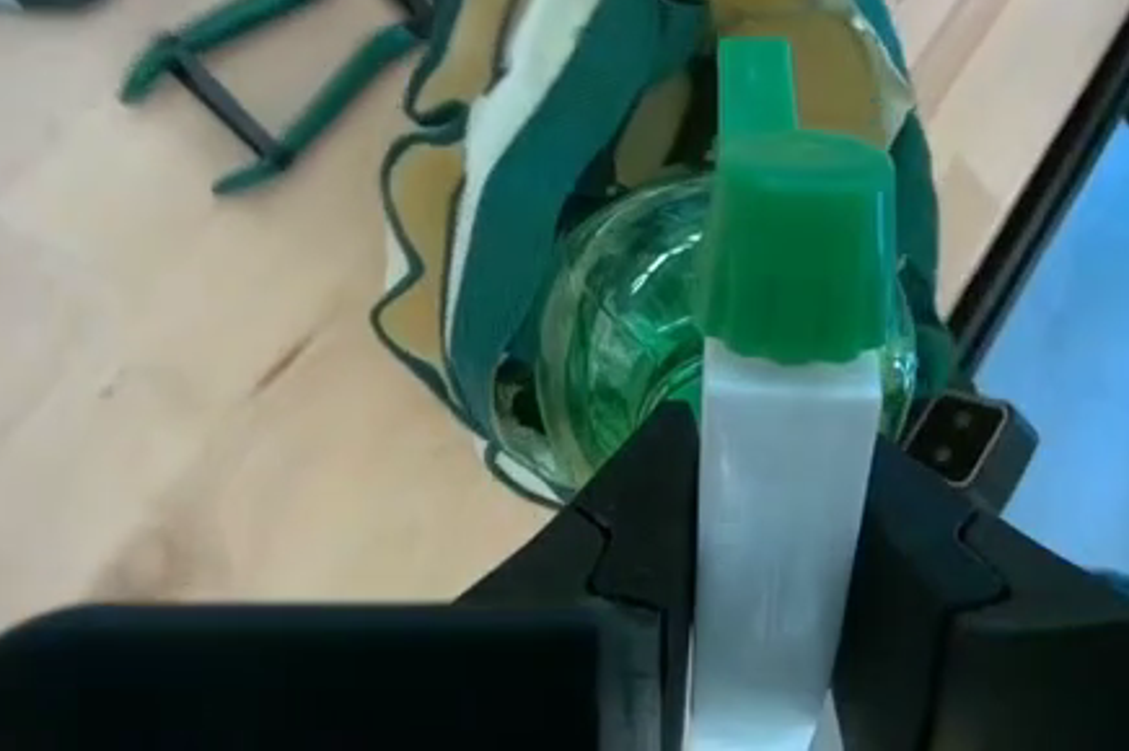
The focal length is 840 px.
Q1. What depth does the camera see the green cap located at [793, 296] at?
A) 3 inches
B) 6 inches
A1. A

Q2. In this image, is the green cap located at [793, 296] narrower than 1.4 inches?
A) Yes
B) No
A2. A

